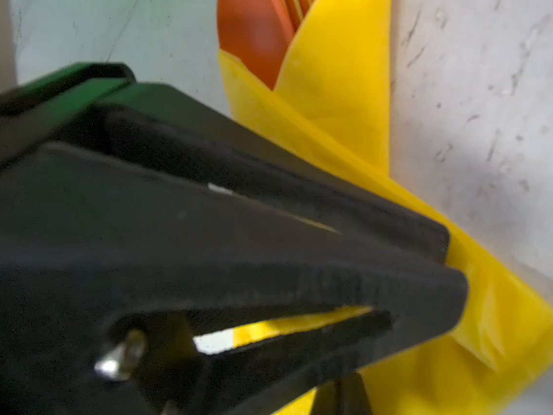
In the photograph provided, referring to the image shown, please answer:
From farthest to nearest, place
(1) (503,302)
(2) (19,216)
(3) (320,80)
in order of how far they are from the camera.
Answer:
(3) (320,80) → (1) (503,302) → (2) (19,216)

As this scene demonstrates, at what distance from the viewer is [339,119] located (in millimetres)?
88

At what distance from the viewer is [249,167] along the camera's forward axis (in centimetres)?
6.9

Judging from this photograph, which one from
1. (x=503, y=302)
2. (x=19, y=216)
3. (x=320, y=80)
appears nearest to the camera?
(x=19, y=216)

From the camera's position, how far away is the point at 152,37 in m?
0.182

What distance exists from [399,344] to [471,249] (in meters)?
0.027

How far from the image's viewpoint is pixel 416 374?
0.083 meters

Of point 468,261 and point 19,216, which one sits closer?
point 19,216

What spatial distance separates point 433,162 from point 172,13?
0.483 ft

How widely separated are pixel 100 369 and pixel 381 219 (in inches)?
2.17

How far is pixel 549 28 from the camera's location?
0.060 meters

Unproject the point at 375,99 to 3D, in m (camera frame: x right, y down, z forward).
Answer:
(0.027, -0.027, 0.084)

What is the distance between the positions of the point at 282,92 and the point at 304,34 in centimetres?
1.5

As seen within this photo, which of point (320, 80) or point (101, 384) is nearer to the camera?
point (101, 384)

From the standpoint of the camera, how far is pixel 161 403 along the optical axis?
0.219 feet

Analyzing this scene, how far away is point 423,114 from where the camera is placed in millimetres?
80

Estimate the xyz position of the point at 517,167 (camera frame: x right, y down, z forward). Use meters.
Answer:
(0.055, -0.009, 0.065)

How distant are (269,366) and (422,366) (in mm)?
42

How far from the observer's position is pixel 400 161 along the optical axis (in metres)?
0.086

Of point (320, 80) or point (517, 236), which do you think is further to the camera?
point (320, 80)

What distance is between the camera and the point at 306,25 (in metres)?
0.085

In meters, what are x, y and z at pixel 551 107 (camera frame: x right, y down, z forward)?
(0.059, -0.020, 0.060)

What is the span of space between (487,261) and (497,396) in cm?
3.2
